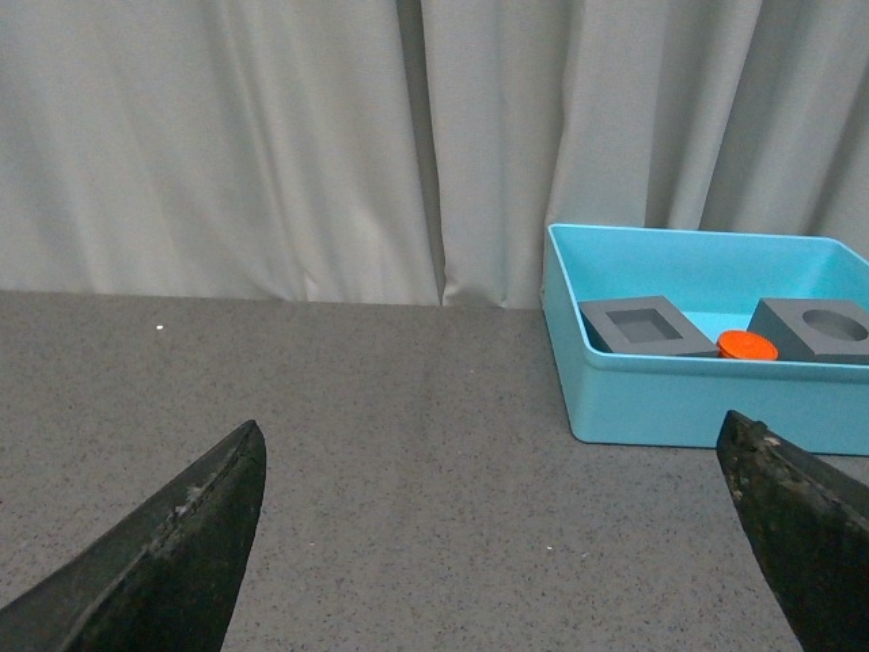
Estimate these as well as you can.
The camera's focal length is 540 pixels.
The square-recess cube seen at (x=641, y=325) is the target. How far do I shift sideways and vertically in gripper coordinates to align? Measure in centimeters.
Right by 17.6 centimetres, down by 16.8 centimetres.
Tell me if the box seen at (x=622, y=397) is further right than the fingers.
Yep.
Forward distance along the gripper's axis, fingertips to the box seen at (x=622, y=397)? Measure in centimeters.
26.3 centimetres.
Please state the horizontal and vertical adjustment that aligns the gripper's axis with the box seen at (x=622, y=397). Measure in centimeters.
Right by 13.8 centimetres, down by 18.8 centimetres.
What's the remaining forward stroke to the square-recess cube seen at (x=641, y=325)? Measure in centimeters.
34.3 centimetres.
